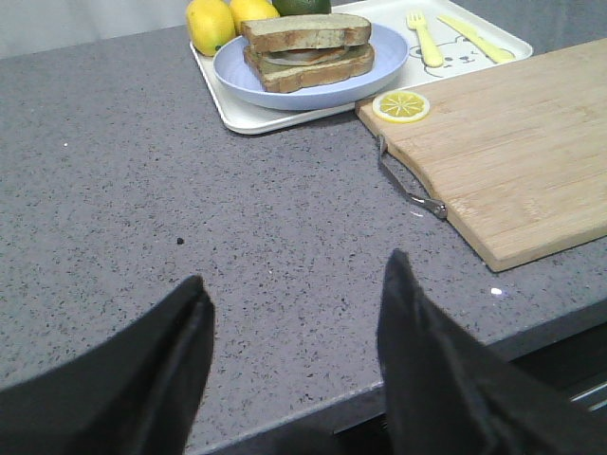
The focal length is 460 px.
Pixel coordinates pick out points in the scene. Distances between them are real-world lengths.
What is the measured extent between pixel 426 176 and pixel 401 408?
0.313 meters

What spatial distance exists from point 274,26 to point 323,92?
10.9cm

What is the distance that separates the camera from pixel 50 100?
1.904 ft

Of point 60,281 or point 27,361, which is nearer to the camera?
point 27,361

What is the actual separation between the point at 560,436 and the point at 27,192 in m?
0.484

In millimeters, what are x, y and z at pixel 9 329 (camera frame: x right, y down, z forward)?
(-207, 86, 328)

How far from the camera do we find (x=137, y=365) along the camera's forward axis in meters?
0.076

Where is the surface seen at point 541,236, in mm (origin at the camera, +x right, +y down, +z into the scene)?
(171, 22, 338)

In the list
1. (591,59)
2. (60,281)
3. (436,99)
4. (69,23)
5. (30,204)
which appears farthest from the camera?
(69,23)

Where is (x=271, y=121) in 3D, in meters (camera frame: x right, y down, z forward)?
(-0.033, -0.087, 0.479)

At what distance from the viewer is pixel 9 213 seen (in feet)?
1.384

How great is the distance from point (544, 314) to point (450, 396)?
0.271 meters

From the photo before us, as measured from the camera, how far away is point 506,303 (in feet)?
1.042

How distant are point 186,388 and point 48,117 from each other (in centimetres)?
54.9

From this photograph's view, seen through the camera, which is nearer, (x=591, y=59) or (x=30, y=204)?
(x=30, y=204)

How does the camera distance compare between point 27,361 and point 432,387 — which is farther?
point 27,361

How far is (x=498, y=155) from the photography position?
406 mm

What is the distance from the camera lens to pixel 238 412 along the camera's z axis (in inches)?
10.84

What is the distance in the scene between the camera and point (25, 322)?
33.2 centimetres

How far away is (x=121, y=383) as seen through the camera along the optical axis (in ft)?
0.232

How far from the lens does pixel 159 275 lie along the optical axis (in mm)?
357

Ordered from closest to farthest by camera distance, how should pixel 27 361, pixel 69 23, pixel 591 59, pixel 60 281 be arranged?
pixel 27 361 < pixel 60 281 < pixel 591 59 < pixel 69 23

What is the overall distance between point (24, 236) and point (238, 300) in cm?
20.5
